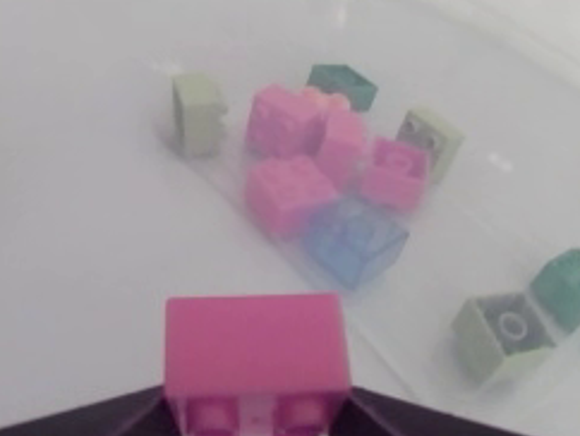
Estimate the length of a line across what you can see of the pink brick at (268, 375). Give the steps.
Physical size ≈ 3.1 cm
Endpoints: (166, 378), (348, 373)
Apparent size = √((348 − 166)² + (378 − 373)²) = 182 px
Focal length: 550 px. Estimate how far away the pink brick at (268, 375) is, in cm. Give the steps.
Depth = focal length × physical size / apparent size = 550 × 3.1 / 182 = 9.4 cm
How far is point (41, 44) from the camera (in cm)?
34.6
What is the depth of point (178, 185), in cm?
26.2
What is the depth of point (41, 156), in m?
0.26
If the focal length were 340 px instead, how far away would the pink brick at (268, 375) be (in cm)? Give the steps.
Depth = focal length × physical size / apparent size = 340 × 3.1 / 182 = 5.8 cm
